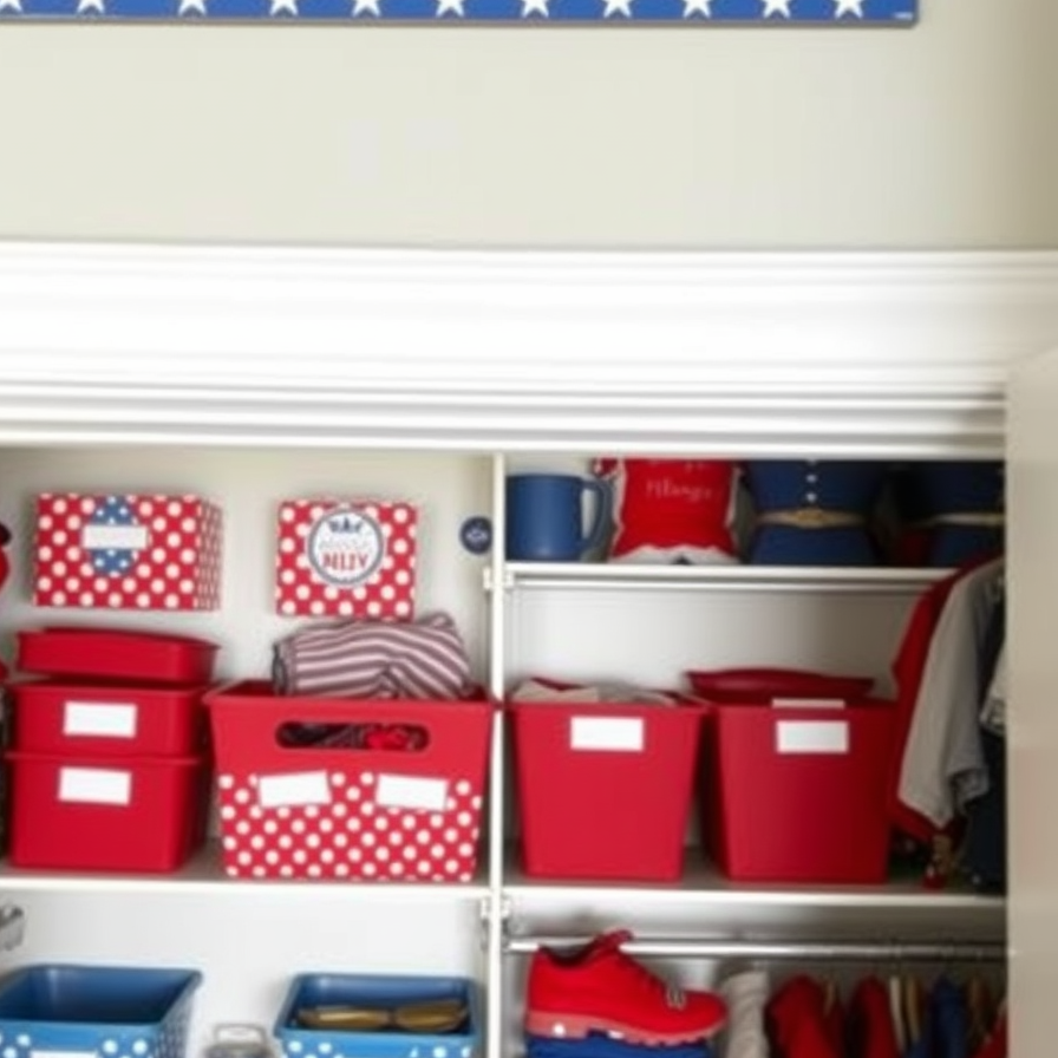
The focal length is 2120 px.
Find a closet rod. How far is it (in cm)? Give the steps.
Position in the image: (783, 949)
Opposite edges: (505, 946), (1004, 953)
Apparent span = sqrt((1004 - 505)**2 + (953 - 946)**2) = 499 px
True span ~ 70.6 cm
Distance from the camera = focal length * true span / apparent span = 2120 * 70.6 / 499 = 299.9 cm
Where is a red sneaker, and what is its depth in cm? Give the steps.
Position in the image: (614, 997)
Opposite edges: (530, 981), (723, 1018)
Apparent span = sqrt((723 - 530)**2 + (1018 - 981)**2) = 197 px
True span ~ 27.0 cm
Distance from the camera = focal length * true span / apparent span = 2120 * 27.0 / 197 = 290.6 cm
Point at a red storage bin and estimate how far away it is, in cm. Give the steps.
Position in the image: (348, 785)
Opposite edges: (215, 772), (482, 799)
Apparent span = sqrt((482 - 215)**2 + (799 - 772)**2) = 268 px
True span ~ 36.1 cm
Distance from the camera = focal length * true span / apparent span = 2120 * 36.1 / 268 = 285.6 cm
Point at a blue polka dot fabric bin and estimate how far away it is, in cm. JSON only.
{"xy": [82, 1050], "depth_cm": 287.8}
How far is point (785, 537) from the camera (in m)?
2.957
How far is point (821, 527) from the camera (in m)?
2.957
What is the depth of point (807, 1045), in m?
2.888
